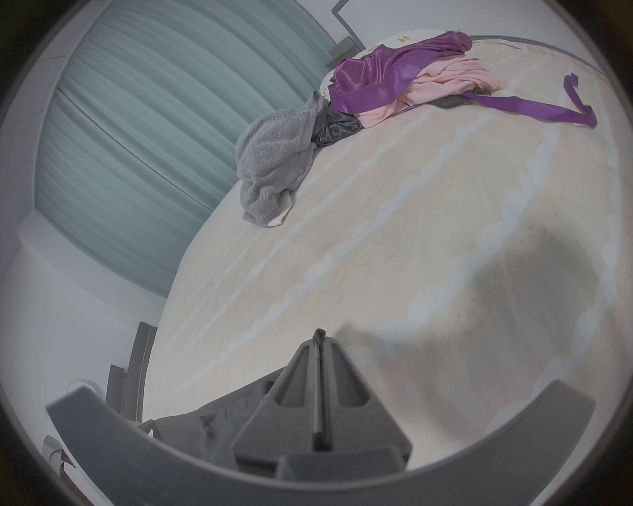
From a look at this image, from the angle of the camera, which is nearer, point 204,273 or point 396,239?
point 396,239

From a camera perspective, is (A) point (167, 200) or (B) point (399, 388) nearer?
(B) point (399, 388)

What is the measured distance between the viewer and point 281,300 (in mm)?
161

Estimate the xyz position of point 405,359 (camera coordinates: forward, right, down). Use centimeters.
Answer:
(7.6, 4.8, 5.7)

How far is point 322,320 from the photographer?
121mm

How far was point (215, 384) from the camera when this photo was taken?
6.30 inches

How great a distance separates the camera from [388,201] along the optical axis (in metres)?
0.14

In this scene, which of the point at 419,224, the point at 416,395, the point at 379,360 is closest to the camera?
the point at 416,395

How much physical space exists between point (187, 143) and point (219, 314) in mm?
1464

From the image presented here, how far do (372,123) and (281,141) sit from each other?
15.3cm

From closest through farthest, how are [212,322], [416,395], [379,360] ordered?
[416,395] → [379,360] → [212,322]

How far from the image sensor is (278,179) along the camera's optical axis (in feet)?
0.82

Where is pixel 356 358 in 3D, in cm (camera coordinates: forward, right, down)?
(9.2, 2.5, 6.4)

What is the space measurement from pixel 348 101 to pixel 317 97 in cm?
11.0

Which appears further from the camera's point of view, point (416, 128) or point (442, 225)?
point (416, 128)

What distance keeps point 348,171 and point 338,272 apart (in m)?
0.14

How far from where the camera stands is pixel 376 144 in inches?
7.61

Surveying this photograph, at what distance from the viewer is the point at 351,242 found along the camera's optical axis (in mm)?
141

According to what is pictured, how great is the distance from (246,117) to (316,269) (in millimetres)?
1425

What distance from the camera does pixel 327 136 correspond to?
27.4cm

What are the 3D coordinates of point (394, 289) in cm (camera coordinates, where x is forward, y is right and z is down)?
(10.0, 4.9, 2.3)

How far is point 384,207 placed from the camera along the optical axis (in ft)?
0.45

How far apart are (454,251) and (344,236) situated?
0.09 metres
